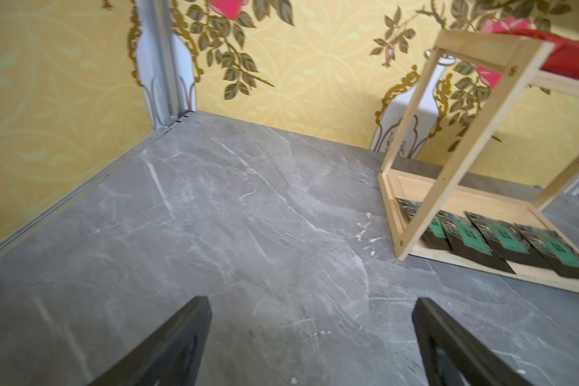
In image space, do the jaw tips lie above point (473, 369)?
Yes.
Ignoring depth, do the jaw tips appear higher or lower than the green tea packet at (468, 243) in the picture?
Lower.
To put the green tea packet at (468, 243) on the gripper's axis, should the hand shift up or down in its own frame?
Down.
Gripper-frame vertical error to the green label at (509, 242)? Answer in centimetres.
Down: 11.5 centimetres.
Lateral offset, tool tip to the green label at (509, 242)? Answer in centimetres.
Right: 28.7 centimetres.
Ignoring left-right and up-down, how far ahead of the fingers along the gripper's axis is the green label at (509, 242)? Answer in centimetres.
~17.8 centimetres.
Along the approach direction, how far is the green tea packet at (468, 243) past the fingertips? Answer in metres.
~0.159 metres.
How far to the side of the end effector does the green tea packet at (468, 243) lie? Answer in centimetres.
Right: 21.1 centimetres.
